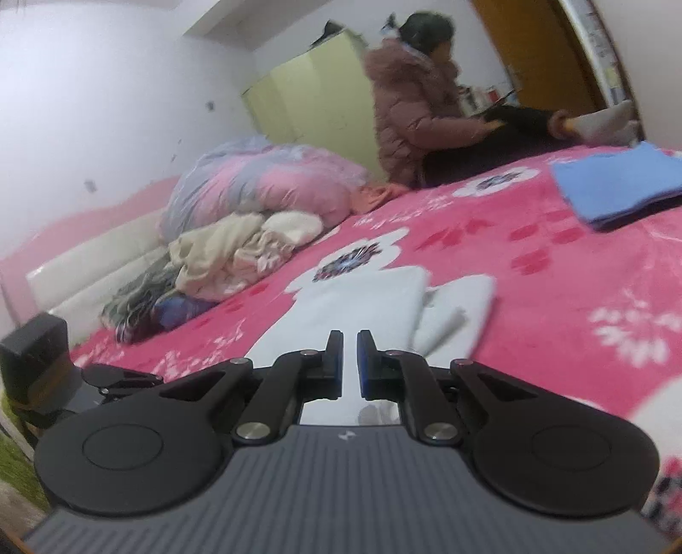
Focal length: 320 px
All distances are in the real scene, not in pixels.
Operator: Please estimate how far the spot at pixel <529, 268> lies from the spot at pixel <297, 218>. A rough figure will do. Tell me briefly.
Robot: Around 74 cm, point to point.
Operator: Need depth of the spot at pixel <289, 12> from the camera. A rough figure will do. Tell me briefly.
Robot: Roughly 233 cm.
Operator: How far is the spot at pixel <323, 154> from where the picture was taken? A rough figure will do. Tell me briefly.
Robot: Depth: 145 cm.
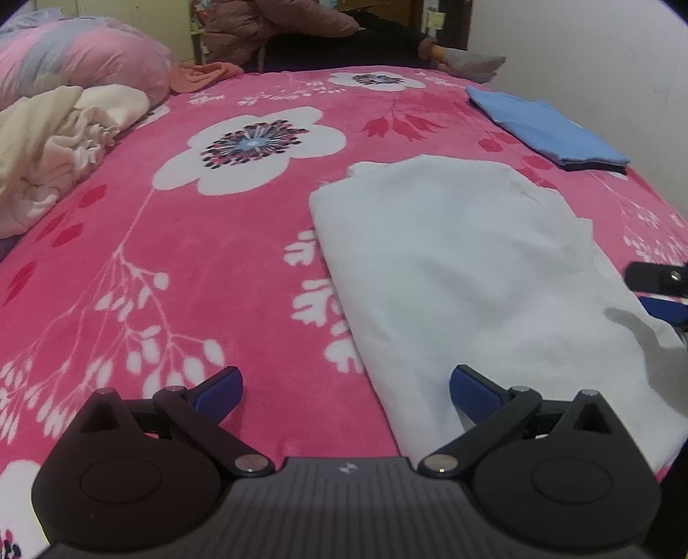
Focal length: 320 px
Operator: Please estimate how far the spot at pixel <216, 184> lies from the spot at pixel <287, 364>. A rough figure will do. Tell me briefly.
Robot: Around 23 cm, point to point.
Operator: Need depth of the spot at pixel <360, 271> from the camera. A rough figure will do. Tell me briefly.
Robot: Roughly 18 cm.
Operator: How far is the spot at pixel <216, 184> from where the picture was taken? A rough figure will do. Tell me briefly.
Robot: Depth: 31 cm.
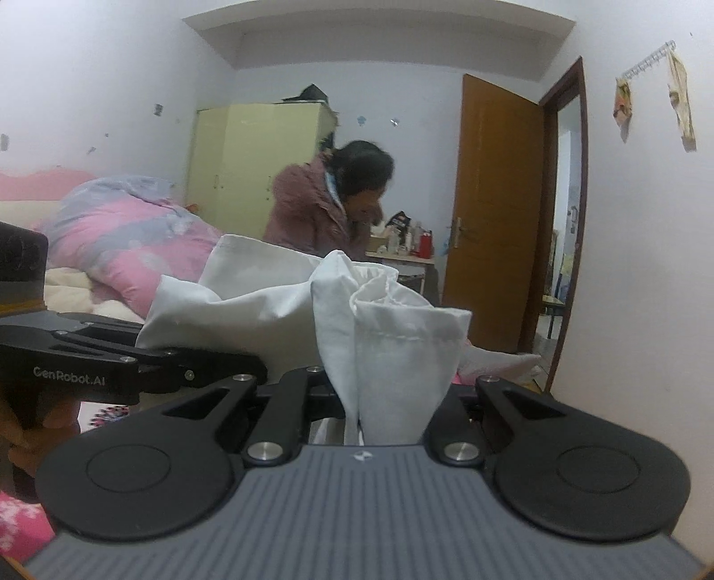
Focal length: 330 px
Operator: Please estimate how far the spot at pixel <172, 57> lies from the spot at pixel <355, 231>. A rough figure will do. Tell me briefly.
Robot: Around 211 cm, point to point.
Operator: Need depth of the spot at pixel <413, 78> from the camera. A rough figure will do. Tell me briefly.
Robot: Roughly 227 cm.
Operator: How far is the spot at pixel <198, 72> from where the picture was taken? A rough figure will do. Tell me briefly.
Robot: Depth: 208 cm.
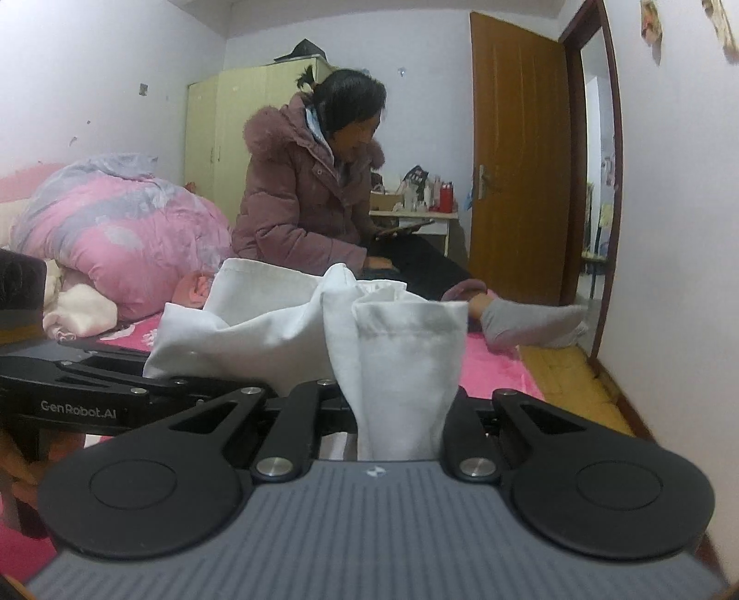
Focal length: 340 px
Operator: Please estimate how far the spot at pixel <164, 95> lies from the spot at pixel <575, 388>. A rough figure will do. Tell me briefly.
Robot: Around 305 cm, point to point.
Operator: Need depth of the spot at pixel <418, 197> from the camera. A rough figure will do. Tell me briefly.
Robot: Roughly 210 cm.
Operator: How far is the spot at pixel <597, 363> from where the picture was taken? A rough figure will do. Tell me briefly.
Robot: Depth: 145 cm.
